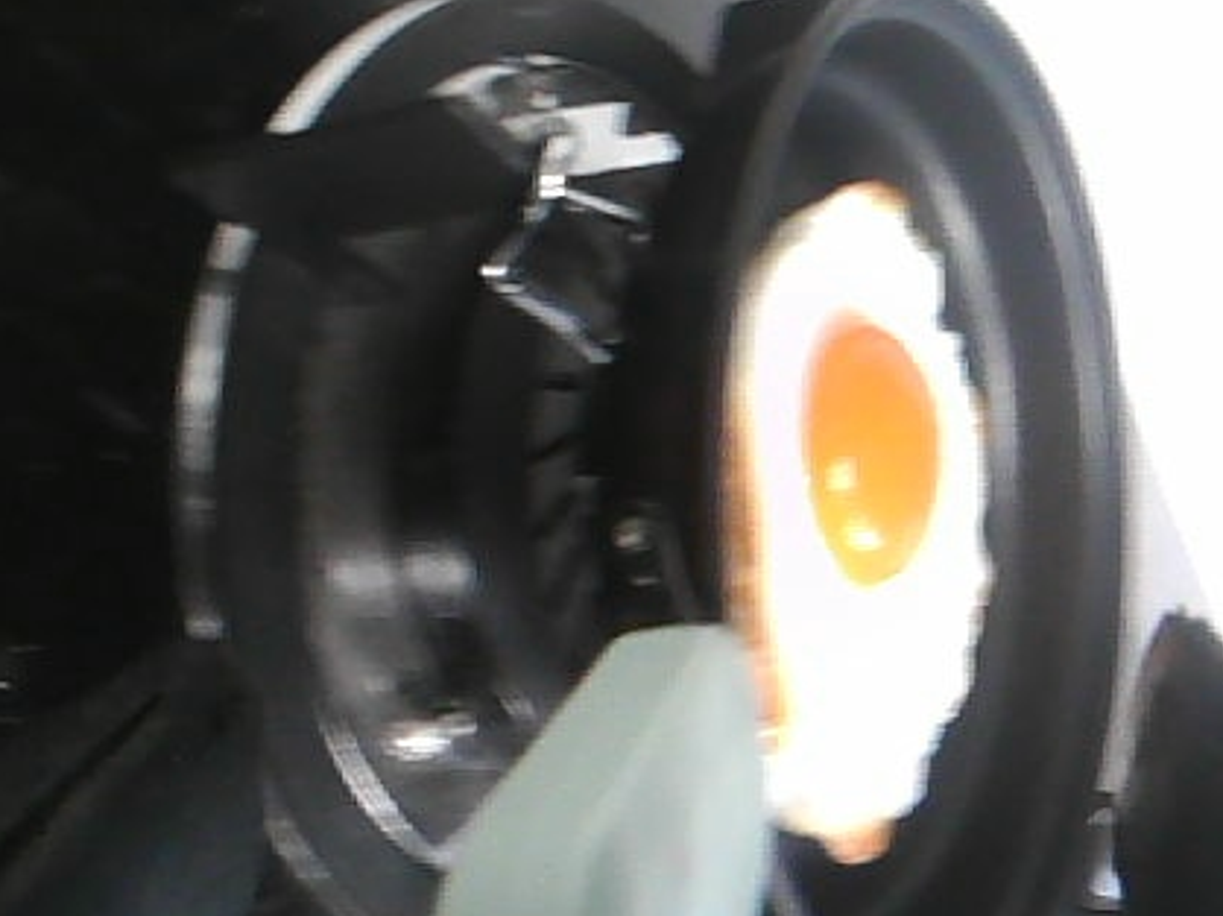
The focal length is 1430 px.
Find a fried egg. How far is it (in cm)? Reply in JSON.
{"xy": [858, 569], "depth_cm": 23.6}
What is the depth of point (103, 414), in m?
0.20
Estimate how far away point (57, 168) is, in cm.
19.1
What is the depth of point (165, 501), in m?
0.20
